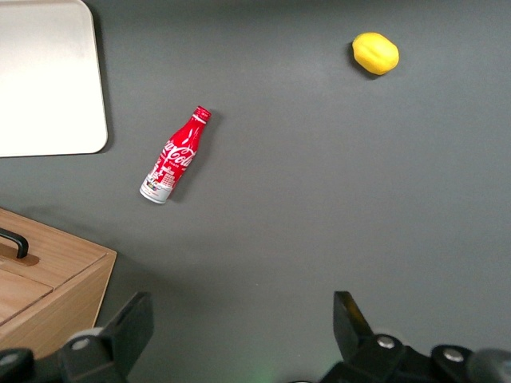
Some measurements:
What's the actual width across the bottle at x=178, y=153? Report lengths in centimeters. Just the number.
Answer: 5.0
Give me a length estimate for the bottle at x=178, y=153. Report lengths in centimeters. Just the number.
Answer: 18.4
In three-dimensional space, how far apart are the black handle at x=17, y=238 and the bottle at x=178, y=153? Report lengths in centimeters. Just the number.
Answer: 28.1
